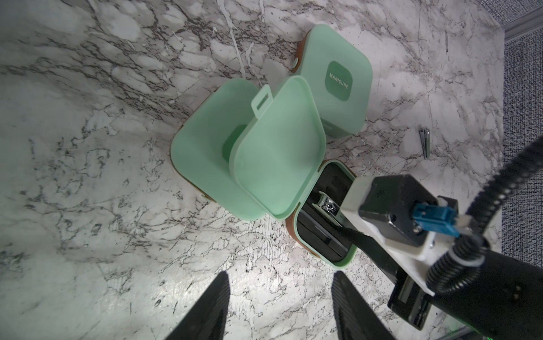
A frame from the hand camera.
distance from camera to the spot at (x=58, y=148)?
~5.7 inches
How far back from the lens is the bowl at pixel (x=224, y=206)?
I'd need a view that shows the bowl, and this one doesn't.
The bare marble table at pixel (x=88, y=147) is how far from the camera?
~6.0 inches
